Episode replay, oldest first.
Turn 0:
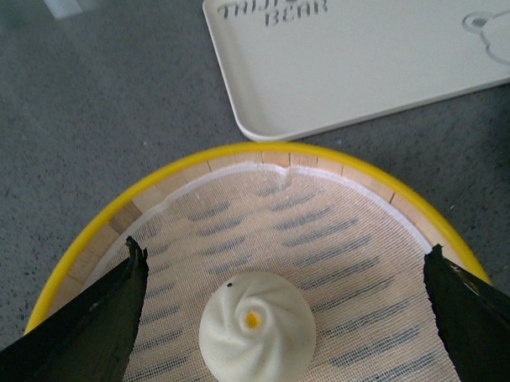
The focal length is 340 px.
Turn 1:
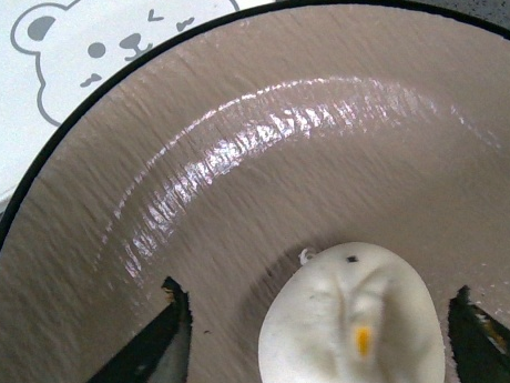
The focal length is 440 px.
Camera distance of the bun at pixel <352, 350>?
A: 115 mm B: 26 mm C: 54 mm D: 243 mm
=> A
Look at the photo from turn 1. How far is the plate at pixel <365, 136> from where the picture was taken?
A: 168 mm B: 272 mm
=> A
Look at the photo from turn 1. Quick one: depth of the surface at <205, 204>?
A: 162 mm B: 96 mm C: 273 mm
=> A
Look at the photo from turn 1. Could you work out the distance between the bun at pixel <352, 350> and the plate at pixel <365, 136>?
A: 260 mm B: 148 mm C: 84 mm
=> C
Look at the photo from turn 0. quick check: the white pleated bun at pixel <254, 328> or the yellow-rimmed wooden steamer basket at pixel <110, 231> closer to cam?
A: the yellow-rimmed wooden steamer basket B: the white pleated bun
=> B
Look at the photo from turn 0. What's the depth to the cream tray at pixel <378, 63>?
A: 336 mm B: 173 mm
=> A
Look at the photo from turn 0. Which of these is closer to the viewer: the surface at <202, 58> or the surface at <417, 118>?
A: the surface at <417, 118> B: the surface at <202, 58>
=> A
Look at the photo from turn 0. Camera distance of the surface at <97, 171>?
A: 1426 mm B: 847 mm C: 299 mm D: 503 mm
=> C
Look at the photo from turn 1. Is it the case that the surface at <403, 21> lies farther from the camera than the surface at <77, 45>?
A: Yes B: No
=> B
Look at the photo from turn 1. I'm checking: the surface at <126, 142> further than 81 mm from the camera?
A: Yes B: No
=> A
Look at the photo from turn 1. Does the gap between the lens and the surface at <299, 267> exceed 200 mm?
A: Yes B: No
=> B
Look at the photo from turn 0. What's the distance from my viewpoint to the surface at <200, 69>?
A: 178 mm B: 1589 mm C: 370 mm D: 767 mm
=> C
